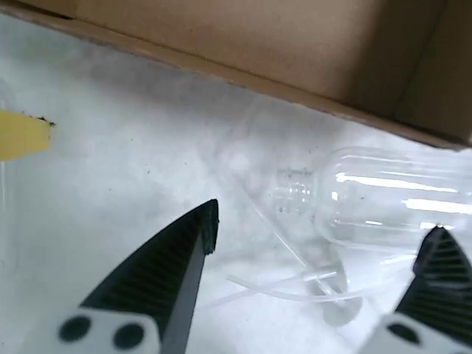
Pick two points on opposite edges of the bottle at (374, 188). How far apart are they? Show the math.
True size ≈ 5.0 cm
Edge pixels: (371, 249), (377, 149)
Apparent size = √((377 - 371)² + (249 - 149)²) = 100 px
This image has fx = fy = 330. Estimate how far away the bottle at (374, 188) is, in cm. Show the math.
Distance = focal length × true size / apparent size = 330 × 5.0 / 100 = 16.5 cm
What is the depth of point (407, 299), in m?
0.086
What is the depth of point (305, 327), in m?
0.180
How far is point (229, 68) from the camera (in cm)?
14.4
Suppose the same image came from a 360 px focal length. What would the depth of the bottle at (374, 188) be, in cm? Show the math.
Distance = focal length × true size / apparent size = 360 × 5.0 / 100 = 18.0 cm
